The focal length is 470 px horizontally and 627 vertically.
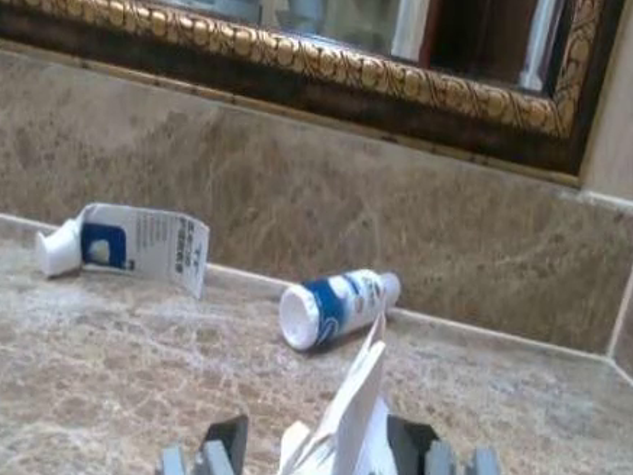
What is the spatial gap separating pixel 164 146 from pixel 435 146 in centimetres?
26.4

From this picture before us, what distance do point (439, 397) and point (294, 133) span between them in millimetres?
227

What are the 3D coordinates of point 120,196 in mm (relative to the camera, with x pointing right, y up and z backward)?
(-198, 31, -470)

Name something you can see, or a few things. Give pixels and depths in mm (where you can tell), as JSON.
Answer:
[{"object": "squeezed white tube", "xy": [126, 238], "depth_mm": 406}, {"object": "white crumpled paper", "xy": [338, 407]}, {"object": "blue-capped white bottle", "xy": [333, 307], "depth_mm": 375}]

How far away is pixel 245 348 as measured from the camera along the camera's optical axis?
0.354 metres

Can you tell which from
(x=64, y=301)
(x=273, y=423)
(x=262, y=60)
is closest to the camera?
(x=273, y=423)

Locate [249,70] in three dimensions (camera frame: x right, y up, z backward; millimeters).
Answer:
(-63, 117, -449)

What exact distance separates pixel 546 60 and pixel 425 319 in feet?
0.707

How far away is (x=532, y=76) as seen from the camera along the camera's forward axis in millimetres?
467

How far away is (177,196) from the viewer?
470mm

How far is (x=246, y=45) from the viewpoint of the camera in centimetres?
43.8

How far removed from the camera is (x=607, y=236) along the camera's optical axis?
1.565ft

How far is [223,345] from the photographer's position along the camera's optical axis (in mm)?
350

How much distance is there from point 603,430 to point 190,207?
0.390 meters

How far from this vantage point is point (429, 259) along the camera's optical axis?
0.481 m

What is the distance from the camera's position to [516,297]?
0.487 metres

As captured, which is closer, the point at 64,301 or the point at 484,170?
the point at 64,301

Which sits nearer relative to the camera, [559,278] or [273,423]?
[273,423]
